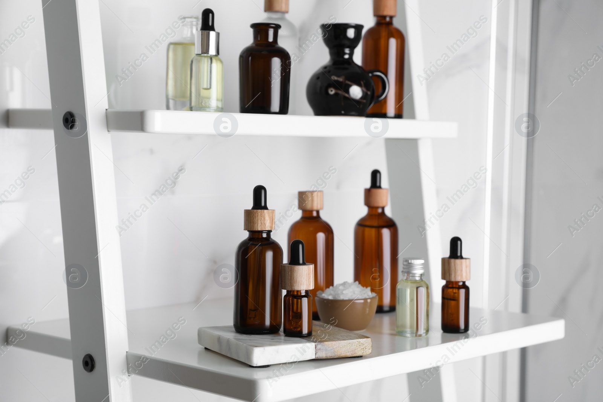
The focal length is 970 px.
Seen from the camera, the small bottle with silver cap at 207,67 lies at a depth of 98.7 centimetres.
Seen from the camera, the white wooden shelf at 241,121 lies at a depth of 93.9 centimetres.
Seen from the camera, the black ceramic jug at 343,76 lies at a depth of 106.3 centimetres.
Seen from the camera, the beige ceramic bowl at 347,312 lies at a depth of 103.0 centimetres.
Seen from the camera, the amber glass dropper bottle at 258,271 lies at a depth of 95.8 centimetres.
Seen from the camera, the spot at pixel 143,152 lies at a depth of 111.5 centimetres.
